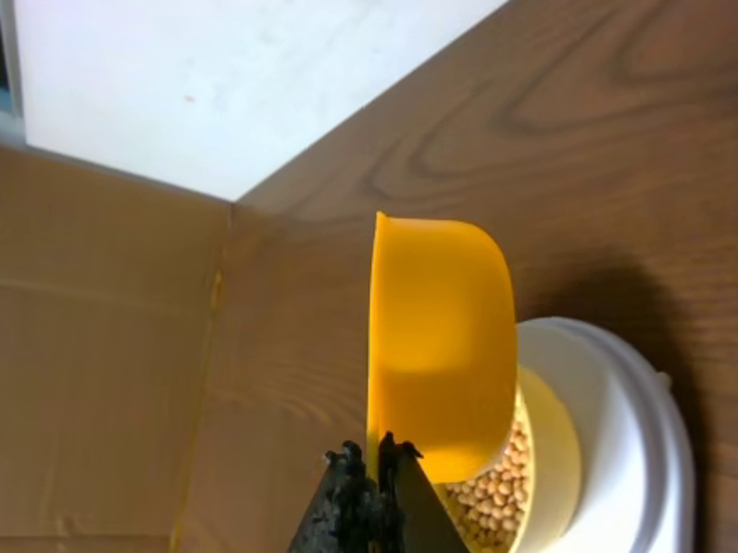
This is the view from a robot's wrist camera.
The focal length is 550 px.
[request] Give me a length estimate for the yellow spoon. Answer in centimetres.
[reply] A ruler laid along the yellow spoon would read about 5.8cm.
